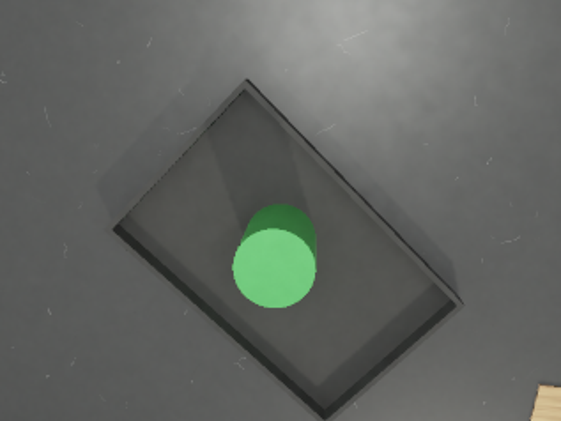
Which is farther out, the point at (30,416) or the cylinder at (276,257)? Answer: The point at (30,416)
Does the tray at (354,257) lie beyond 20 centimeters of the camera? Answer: Yes
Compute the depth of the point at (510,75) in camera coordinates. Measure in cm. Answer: About 31.9 centimeters
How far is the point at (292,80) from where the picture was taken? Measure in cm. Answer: About 32.5 centimeters
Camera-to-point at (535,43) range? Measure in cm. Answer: About 31.5 centimeters
